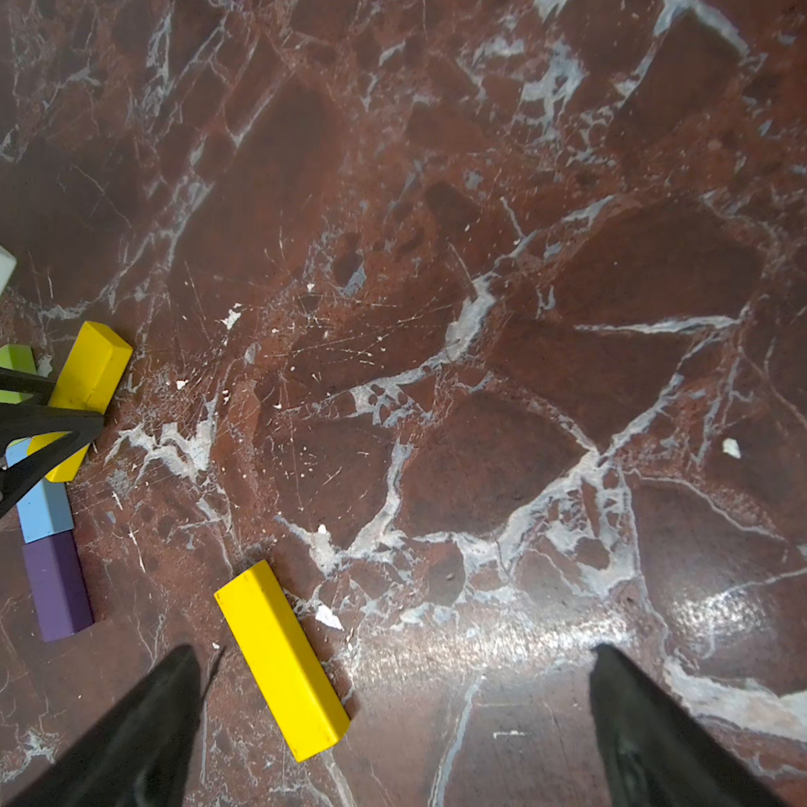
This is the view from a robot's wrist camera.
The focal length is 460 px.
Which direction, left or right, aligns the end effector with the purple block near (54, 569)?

left

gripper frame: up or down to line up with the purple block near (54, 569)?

down

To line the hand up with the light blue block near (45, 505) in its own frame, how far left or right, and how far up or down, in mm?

left: 224, then down: 96

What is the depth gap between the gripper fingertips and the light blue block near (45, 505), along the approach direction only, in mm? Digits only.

168

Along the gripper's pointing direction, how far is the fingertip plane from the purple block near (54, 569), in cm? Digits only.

15.0

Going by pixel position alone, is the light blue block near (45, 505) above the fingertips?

yes

